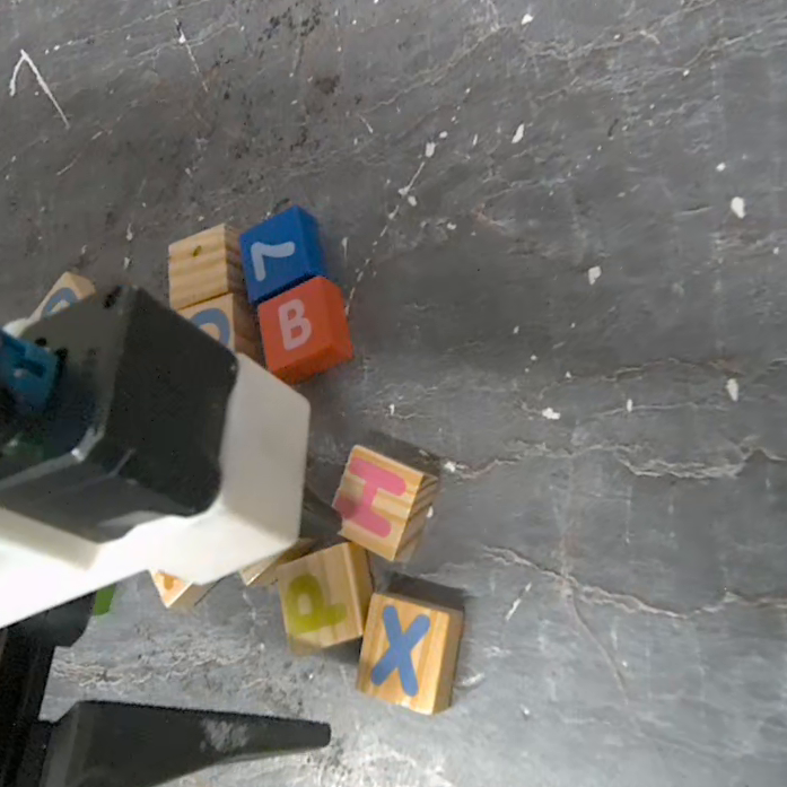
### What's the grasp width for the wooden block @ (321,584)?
3.3 cm

